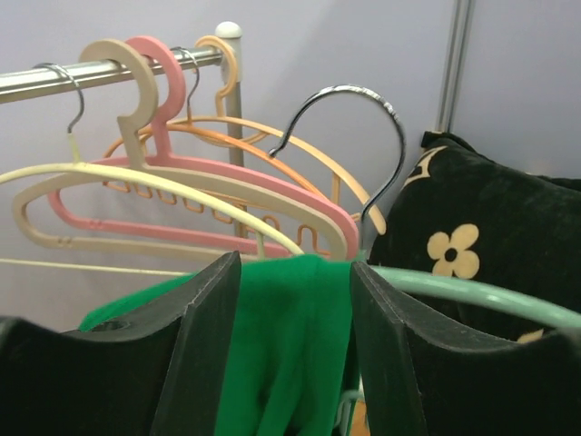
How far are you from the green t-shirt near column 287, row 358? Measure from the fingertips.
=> Around 56 millimeters, I'd say.
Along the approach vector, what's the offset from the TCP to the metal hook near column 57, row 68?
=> Around 181 millimeters to go.
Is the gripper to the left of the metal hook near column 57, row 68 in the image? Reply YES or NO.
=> NO
